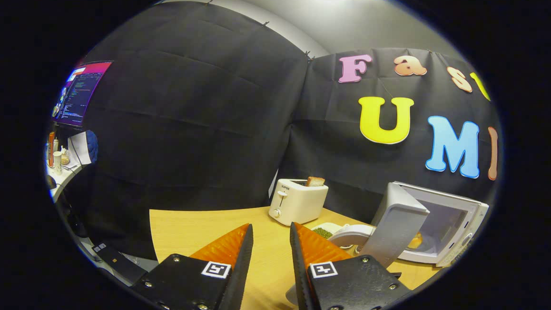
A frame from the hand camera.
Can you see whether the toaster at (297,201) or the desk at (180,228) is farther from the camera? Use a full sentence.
Comparing the toaster at (297,201) with the desk at (180,228), the object at greater depth is the toaster.
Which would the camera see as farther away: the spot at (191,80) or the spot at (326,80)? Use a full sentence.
Depth comparison of the spot at (191,80) and the spot at (326,80): the farther is the spot at (326,80).
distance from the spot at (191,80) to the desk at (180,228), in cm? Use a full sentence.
The estimated distance from the desk at (180,228) to the spot at (191,80) is 66.8 cm.
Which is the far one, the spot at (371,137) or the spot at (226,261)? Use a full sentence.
In terms of distance to the camera, between the spot at (371,137) and the spot at (226,261) the larger belongs to the spot at (371,137).
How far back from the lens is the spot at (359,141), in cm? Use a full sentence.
In this image, the depth of the spot at (359,141) is roughly 67.5 cm.
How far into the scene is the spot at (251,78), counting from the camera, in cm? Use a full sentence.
From the lens, the spot at (251,78) is about 75.7 cm away.
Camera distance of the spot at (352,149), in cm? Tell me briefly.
The spot at (352,149) sits 69.3 cm from the camera.
